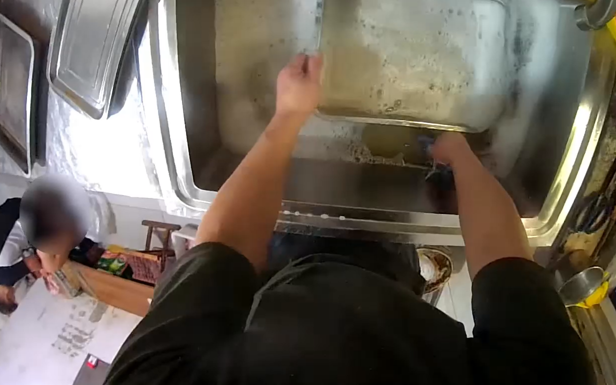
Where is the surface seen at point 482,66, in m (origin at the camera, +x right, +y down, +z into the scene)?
(0.338, -0.239, 0.490)

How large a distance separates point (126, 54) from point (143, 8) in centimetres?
8.1

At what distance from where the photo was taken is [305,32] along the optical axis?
51.6 cm

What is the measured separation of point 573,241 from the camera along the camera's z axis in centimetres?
49.3

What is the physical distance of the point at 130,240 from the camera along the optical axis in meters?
1.849

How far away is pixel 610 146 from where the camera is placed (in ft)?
1.161

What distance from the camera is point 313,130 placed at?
632 mm

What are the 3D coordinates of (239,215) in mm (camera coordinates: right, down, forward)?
(-85, 29, 378)

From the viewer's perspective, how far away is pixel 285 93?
0.447 m

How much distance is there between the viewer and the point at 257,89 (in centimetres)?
59.0

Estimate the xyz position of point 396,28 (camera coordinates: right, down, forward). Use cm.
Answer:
(15.5, -28.6, 46.9)

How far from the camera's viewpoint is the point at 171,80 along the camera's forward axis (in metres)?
0.428

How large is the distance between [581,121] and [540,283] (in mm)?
310

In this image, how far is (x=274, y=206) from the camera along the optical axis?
1.410 feet
